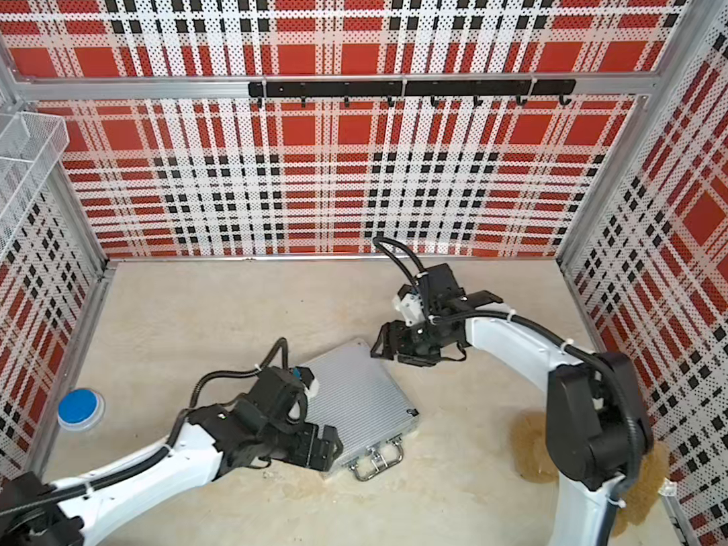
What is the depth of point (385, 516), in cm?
84.4
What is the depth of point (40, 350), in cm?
102.0
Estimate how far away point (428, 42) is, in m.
0.868
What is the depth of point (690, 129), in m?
0.863
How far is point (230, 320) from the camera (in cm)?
113.1
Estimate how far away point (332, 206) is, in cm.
117.7
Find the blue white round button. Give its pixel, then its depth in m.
(78, 412), 0.943 m
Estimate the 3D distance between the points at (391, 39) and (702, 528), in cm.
100.7
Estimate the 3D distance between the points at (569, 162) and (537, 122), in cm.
14.3
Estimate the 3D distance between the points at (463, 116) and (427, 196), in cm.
21.1
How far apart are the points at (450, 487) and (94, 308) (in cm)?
87.9
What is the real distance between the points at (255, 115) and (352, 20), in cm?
25.1
